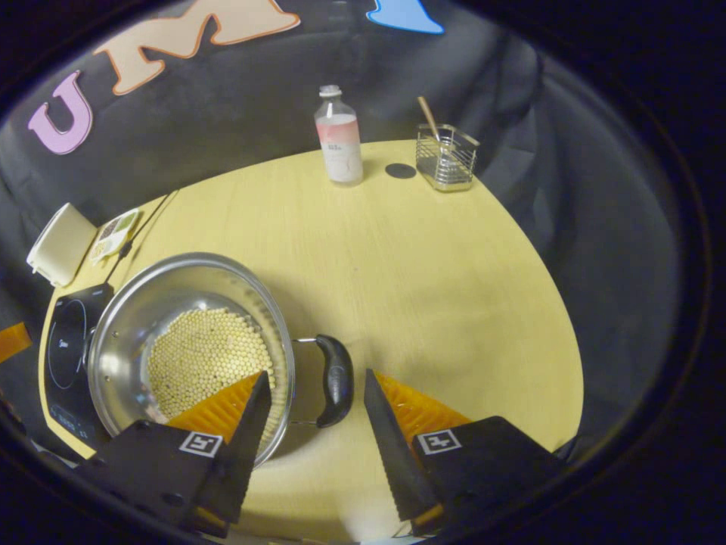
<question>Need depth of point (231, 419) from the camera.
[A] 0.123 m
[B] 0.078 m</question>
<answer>B</answer>
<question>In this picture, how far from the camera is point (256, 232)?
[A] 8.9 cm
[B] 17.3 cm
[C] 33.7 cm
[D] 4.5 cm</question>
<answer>C</answer>
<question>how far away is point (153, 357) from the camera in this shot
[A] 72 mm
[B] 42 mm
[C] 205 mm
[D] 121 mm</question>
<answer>C</answer>
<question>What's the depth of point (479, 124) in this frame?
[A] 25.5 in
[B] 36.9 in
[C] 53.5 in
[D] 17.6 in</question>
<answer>D</answer>
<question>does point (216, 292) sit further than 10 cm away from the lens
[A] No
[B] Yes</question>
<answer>B</answer>
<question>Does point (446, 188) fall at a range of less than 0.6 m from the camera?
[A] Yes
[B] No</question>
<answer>A</answer>
